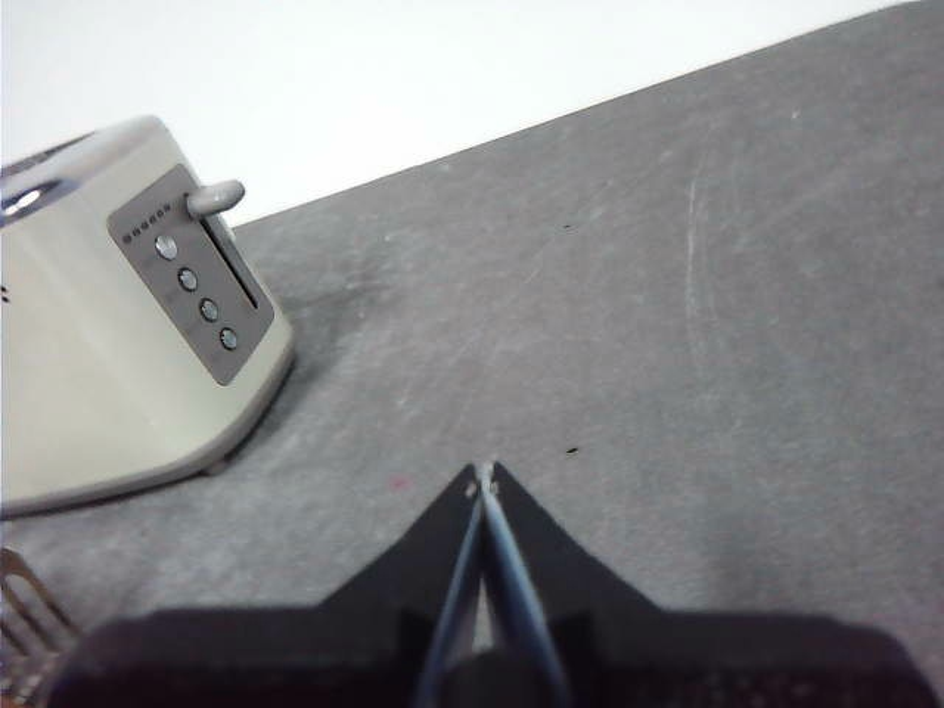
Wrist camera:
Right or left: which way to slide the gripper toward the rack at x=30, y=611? left
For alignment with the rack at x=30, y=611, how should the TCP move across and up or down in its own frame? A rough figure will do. 24 cm to the left, 18 cm down
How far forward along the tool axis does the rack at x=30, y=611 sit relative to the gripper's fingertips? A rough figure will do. 17 cm
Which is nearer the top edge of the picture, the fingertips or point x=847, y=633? the fingertips
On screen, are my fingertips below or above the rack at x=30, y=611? above
